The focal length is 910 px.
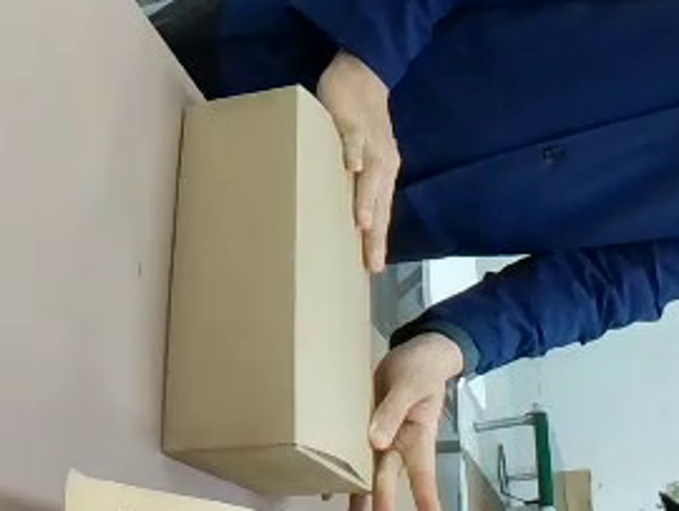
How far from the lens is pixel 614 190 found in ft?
2.518

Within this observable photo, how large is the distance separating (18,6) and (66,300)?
15.4 cm

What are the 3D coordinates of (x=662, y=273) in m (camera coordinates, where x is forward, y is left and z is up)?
(0.816, -0.302, -0.015)

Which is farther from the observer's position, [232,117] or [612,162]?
[612,162]

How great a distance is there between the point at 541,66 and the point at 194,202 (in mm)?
330

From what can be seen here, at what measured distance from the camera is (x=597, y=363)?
4.197 meters

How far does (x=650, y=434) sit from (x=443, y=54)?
3.574 meters

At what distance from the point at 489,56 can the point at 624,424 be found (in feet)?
11.777

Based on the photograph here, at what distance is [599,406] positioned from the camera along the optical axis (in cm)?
409.0

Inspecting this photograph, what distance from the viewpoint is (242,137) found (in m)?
0.586

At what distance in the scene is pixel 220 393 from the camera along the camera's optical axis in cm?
52.1

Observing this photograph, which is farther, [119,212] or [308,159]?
[308,159]

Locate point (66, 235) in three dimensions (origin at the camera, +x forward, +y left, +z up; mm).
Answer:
(458, 141, 11)

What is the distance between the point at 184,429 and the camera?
0.521 m

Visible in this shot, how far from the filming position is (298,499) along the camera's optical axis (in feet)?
2.378

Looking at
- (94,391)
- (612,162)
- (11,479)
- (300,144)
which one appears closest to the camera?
(11,479)

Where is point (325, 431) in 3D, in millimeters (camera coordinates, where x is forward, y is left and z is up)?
(543, 9, -106)

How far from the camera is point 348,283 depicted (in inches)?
24.88

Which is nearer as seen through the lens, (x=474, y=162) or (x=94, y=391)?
(x=94, y=391)

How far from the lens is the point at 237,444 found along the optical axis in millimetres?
511

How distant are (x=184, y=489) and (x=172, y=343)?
3.53 inches

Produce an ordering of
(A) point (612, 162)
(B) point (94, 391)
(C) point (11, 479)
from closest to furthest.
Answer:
(C) point (11, 479) < (B) point (94, 391) < (A) point (612, 162)

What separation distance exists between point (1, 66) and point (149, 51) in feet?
0.549
